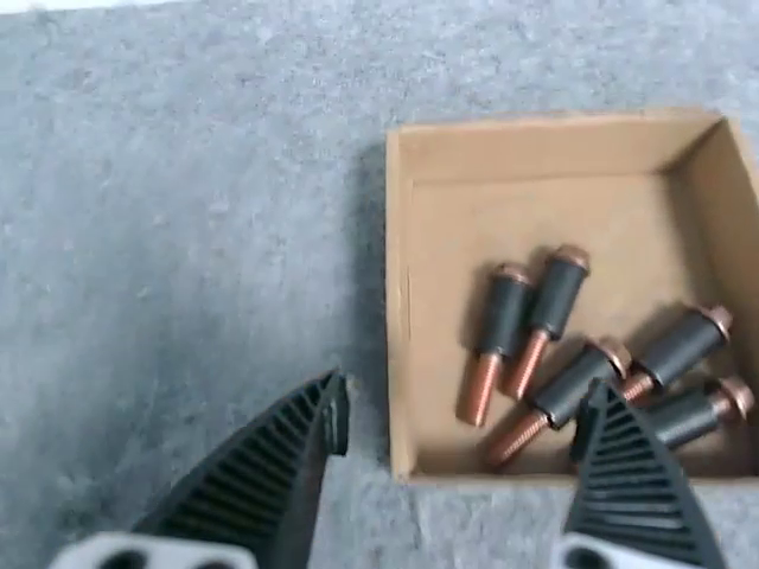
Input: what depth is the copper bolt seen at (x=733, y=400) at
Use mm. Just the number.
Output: 208
